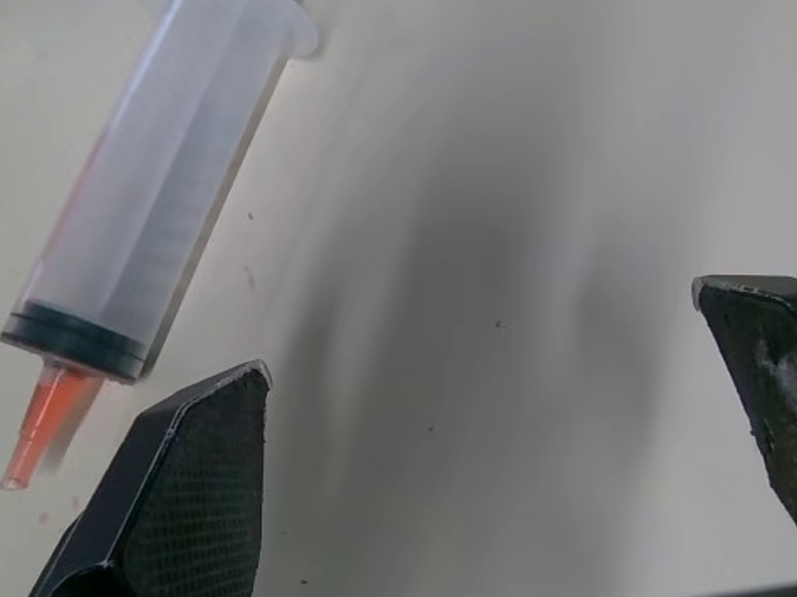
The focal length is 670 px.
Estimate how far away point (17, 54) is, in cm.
22.6
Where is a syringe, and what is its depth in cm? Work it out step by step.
Pixel: (98, 297)
Opposite edges: (79, 177), (198, 235)
Size in the image = √((198 − 79)² + (235 − 177)²) = 132 px
Actual size ≈ 3.6 cm
Depth = focal length × actual size / size in the image = 670 × 3.6 / 132 = 18.3 cm
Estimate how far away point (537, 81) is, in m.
0.212
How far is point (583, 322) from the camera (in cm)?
18.4
